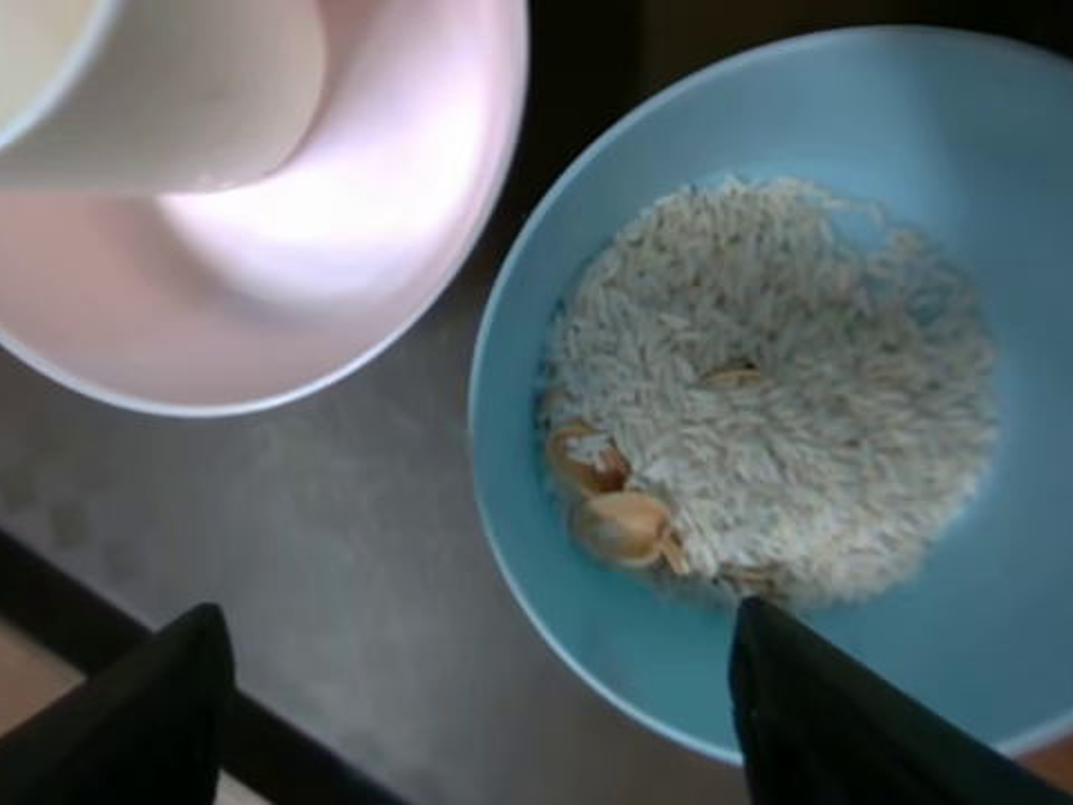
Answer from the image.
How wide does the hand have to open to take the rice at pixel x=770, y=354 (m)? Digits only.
0.097
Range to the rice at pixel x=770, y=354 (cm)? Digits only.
16.0
